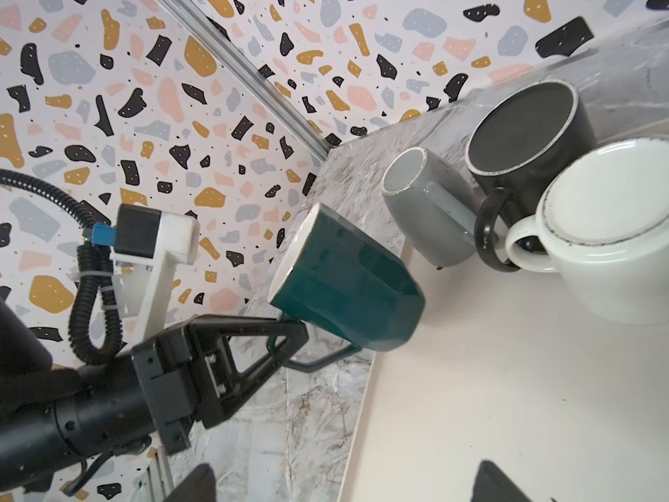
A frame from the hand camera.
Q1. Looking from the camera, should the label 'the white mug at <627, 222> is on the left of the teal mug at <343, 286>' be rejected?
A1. Yes.

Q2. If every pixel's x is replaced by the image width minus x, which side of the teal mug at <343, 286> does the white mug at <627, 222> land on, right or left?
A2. Left.

